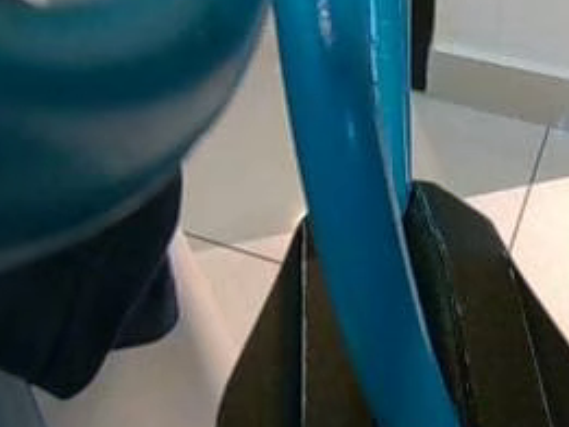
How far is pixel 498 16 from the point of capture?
1058 millimetres

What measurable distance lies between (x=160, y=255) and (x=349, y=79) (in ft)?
1.057

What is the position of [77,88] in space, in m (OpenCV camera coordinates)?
(-0.015, -0.009, 0.062)

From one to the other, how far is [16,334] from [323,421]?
30.6cm

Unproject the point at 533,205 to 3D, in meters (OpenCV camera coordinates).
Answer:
(0.300, -0.011, 1.070)

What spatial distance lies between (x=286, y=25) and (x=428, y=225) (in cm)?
2.9

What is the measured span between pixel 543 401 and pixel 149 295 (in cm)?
36.3

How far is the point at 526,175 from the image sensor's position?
109.7 cm

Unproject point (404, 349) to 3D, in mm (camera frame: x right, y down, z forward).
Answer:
(9, 10, 66)

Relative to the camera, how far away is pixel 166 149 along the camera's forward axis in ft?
0.214

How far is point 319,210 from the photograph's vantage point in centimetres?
6.5

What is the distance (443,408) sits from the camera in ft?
0.230

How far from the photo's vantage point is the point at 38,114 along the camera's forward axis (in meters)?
0.061

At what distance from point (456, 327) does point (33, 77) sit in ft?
0.134

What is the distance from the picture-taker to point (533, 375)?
76mm

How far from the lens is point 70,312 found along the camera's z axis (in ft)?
1.195

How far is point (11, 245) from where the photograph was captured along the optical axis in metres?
0.066
